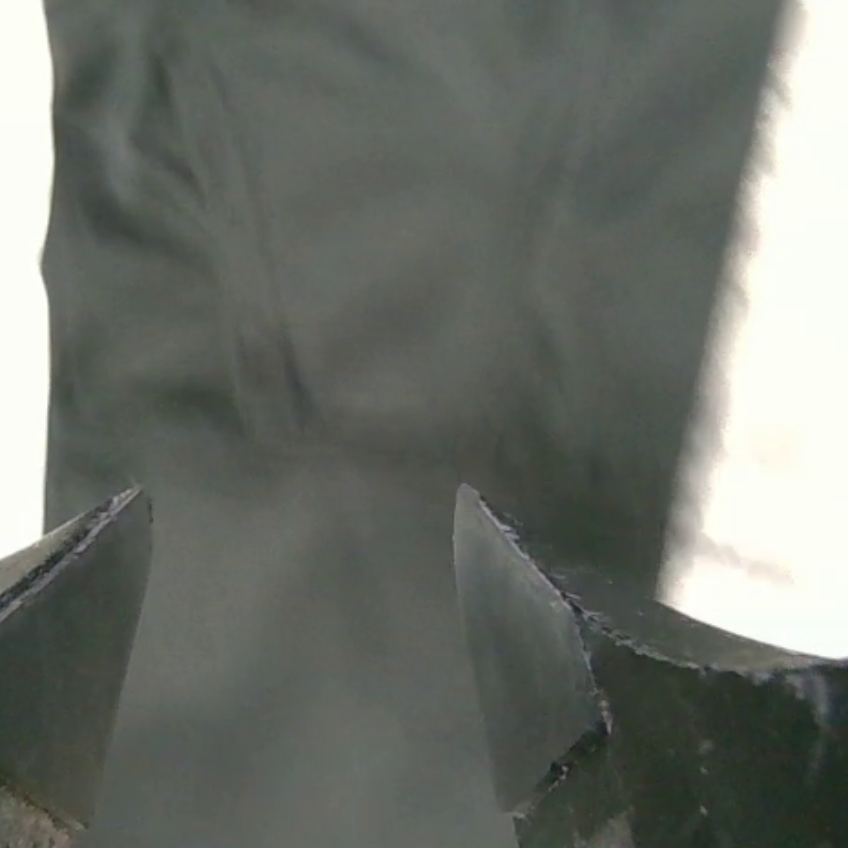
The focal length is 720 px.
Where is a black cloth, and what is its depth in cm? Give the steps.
Position in the image: (389, 239)
Opposite edges: (50, 423), (684, 423)
Size in the image = 684 − 50 = 634 px
Actual size ≈ 23.0 cm
Distance = focal length × actual size / size in the image = 720 × 23.0 / 634 = 26.1 cm
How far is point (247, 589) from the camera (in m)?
0.265
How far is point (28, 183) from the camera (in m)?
0.282
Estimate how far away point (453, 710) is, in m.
0.246
